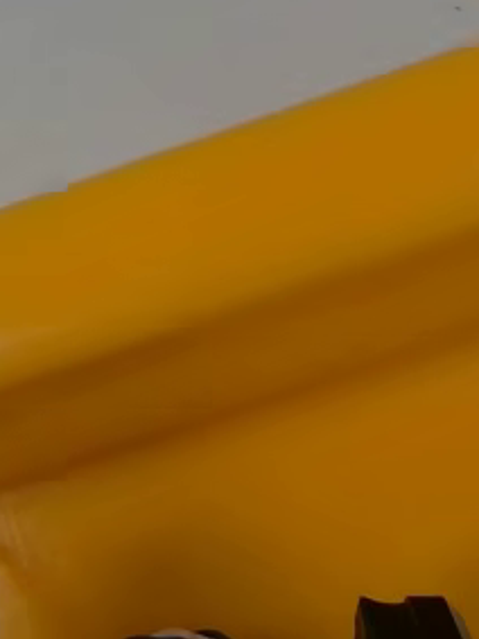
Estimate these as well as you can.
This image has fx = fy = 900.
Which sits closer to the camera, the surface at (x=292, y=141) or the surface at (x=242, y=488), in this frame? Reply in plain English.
Out of the surface at (x=292, y=141) and the surface at (x=242, y=488), closest to the camera is the surface at (x=292, y=141).
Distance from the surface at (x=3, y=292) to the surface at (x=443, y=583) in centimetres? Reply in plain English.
The surface at (x=443, y=583) and the surface at (x=3, y=292) are 8.5 centimetres apart.
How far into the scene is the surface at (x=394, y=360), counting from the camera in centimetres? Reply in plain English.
In camera coordinates, the surface at (x=394, y=360) has a depth of 13.4 centimetres.
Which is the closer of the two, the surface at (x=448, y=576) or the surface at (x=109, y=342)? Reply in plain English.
In the depth comparison of the surface at (x=448, y=576) and the surface at (x=109, y=342), the closer one is the surface at (x=109, y=342).
